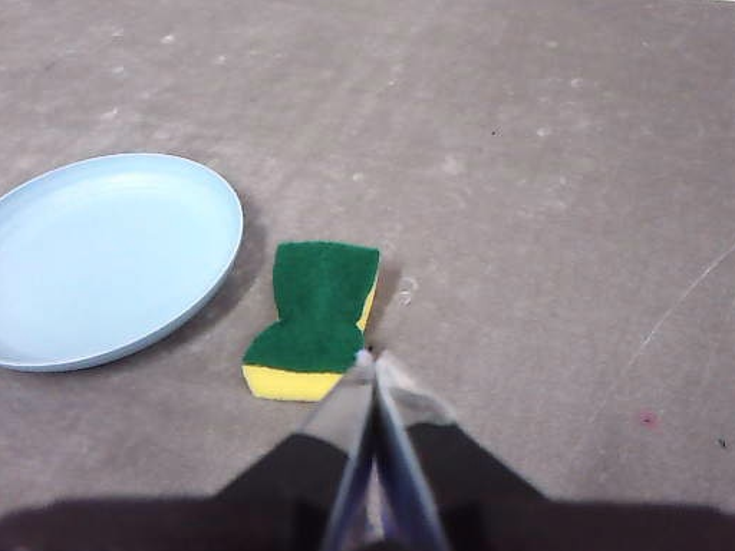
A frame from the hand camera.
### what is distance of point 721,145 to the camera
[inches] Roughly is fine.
20 inches

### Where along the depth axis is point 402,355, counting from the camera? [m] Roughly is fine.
0.39 metres

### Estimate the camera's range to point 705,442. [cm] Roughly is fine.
34 centimetres

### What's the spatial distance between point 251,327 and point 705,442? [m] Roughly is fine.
0.27 metres

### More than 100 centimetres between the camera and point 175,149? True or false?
false

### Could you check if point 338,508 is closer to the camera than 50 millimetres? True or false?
false

